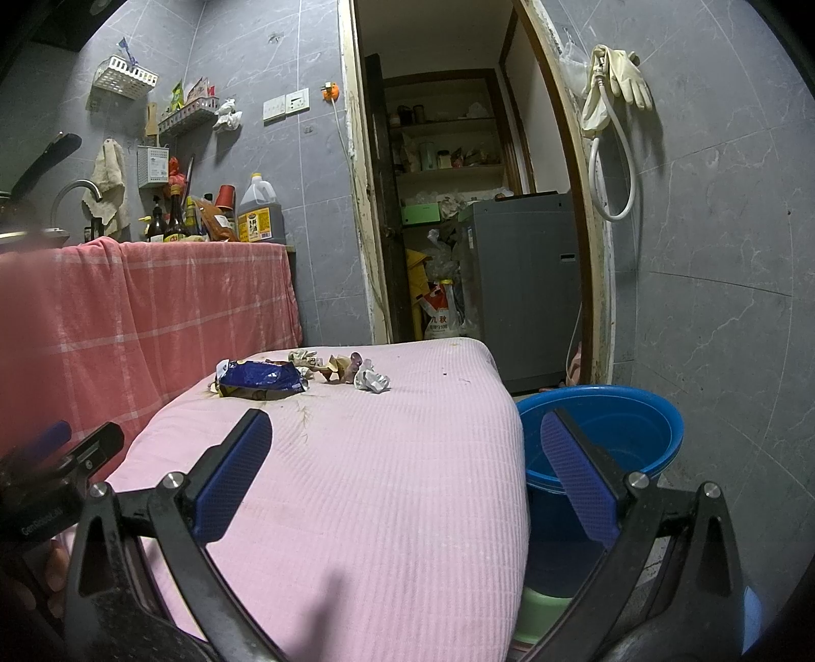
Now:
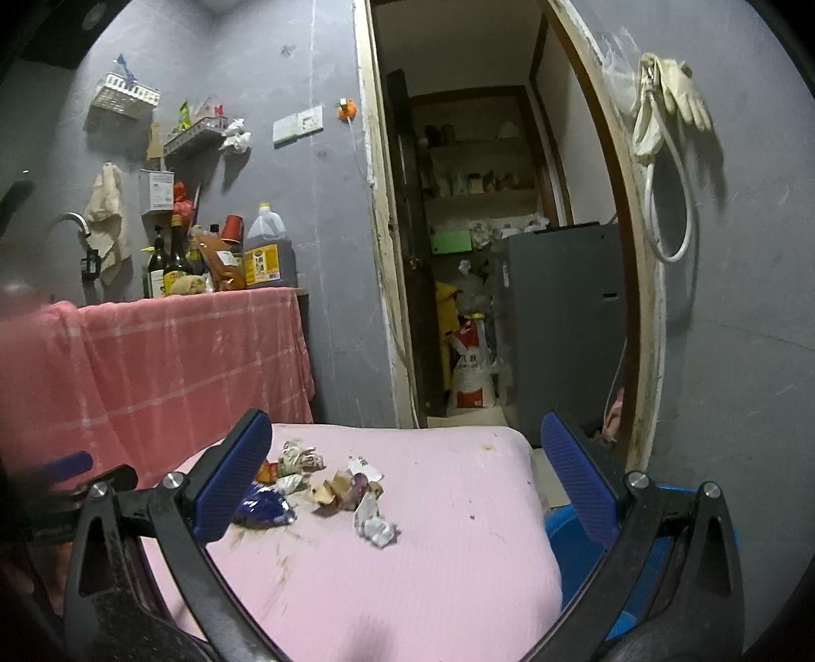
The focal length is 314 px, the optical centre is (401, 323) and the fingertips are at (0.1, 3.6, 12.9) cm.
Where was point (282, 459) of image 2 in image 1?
[291, 357]
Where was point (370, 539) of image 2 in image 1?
[370, 387]
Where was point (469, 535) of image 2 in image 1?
[444, 383]
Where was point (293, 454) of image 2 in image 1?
[299, 354]
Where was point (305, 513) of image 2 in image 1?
[316, 384]
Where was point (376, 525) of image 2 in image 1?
[374, 374]
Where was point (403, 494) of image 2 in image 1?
[390, 370]
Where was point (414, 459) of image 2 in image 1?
[397, 355]
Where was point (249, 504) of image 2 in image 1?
[270, 376]
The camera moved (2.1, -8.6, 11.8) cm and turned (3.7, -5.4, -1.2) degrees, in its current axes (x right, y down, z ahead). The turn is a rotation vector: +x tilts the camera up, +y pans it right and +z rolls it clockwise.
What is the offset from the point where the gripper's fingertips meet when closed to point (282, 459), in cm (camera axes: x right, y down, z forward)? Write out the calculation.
Same point in image 1: (291, 357)
Lens distortion: too large to triangulate
Estimated depth ≈ 32.1 cm
Right of the camera ≈ -13.8 cm
Down from the camera ≈ 15.8 cm
Offset = (right, down, depth) − fingertips = (-13.8, 15.8, 32.1) − (0.1, 3.6, 12.9) = (-13.9, 12.2, 19.2) cm
Between the fingers? no
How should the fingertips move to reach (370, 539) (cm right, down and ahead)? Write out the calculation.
Same point in image 1: (370, 387)
Lens distortion: too large to triangulate
Estimated depth ≈ 21.6 cm
Right of the camera ≈ -2.6 cm
Down from the camera ≈ 18.1 cm
Offset = (right, down, depth) − fingertips = (-2.6, 18.1, 21.6) − (0.1, 3.6, 12.9) = (-2.7, 14.5, 8.7) cm
Between the fingers? no
